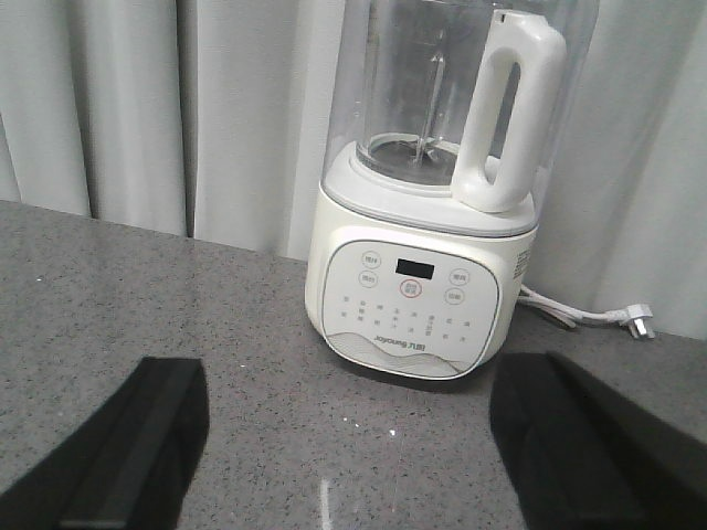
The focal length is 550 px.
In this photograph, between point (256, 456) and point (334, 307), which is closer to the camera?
point (256, 456)

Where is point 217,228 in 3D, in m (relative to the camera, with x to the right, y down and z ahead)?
(-0.169, -0.023, 0.683)

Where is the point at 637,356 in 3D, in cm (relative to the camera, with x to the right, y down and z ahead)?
(30.5, 11.8, 59.1)

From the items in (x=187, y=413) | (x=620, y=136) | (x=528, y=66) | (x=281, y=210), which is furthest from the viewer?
(x=281, y=210)

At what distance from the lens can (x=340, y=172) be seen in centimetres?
48.6

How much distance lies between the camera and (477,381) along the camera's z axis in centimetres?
52.6

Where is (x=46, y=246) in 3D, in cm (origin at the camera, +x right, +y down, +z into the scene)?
(-35.6, 0.0, 64.2)

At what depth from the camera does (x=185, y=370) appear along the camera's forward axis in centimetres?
10.0

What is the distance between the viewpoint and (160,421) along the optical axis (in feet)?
0.28

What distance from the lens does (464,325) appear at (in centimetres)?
45.8

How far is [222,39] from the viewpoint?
569 millimetres

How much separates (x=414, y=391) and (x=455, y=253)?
151mm

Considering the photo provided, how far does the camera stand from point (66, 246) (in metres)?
0.65

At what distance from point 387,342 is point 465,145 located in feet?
0.59

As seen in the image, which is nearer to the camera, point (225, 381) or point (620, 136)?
point (225, 381)

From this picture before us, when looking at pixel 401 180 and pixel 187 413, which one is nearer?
pixel 187 413

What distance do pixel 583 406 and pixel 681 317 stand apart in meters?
0.64

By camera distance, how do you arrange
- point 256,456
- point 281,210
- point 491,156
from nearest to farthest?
point 256,456 → point 491,156 → point 281,210

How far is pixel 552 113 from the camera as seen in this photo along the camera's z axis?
0.41 meters

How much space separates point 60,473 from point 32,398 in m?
0.45

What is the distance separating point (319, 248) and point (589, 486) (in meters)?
0.41

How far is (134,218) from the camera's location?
704mm

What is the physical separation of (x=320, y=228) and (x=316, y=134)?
0.542ft
